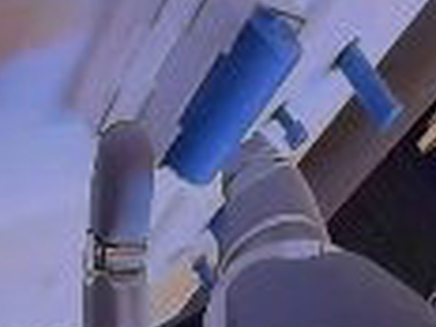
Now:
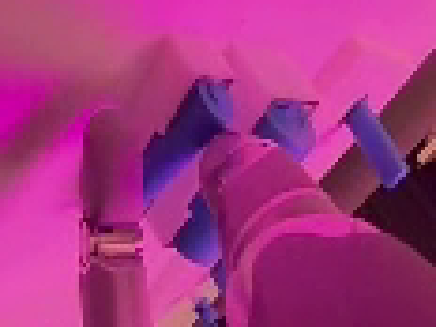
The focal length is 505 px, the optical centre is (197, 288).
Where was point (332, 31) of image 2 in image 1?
out of view
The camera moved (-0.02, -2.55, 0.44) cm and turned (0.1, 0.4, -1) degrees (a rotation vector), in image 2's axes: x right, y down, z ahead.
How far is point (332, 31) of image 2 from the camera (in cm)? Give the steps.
Match in image 1: out of view, so can't triangulate
Depth ≈ 18.6 cm
